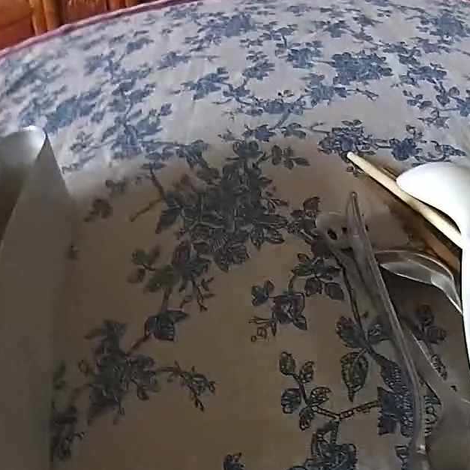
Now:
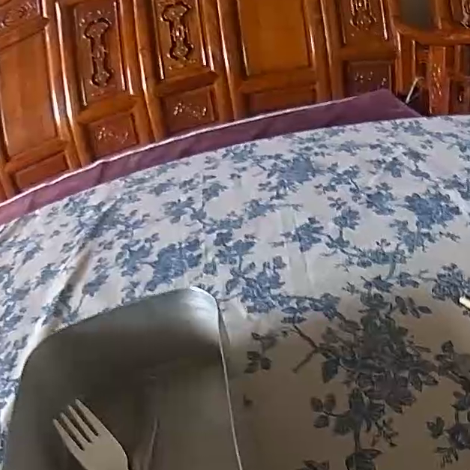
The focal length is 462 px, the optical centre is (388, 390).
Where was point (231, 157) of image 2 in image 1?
[172, 14]
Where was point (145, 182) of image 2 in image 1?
[80, 39]
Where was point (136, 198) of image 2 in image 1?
[65, 54]
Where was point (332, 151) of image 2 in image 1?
[277, 11]
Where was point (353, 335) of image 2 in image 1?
[208, 183]
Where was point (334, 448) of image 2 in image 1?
[139, 307]
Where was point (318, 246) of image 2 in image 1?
[214, 94]
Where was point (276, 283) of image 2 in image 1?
[153, 130]
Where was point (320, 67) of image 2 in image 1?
out of view
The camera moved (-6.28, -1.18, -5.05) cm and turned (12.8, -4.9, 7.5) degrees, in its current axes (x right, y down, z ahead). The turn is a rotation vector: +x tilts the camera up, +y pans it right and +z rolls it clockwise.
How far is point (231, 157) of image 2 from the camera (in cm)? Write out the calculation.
In image 1: (172, 14)
Lens distortion: too large to triangulate
Depth ≈ 51.0 cm
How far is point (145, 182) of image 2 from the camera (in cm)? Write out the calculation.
In image 1: (80, 39)
Lens distortion: too large to triangulate
Depth ≈ 48.3 cm
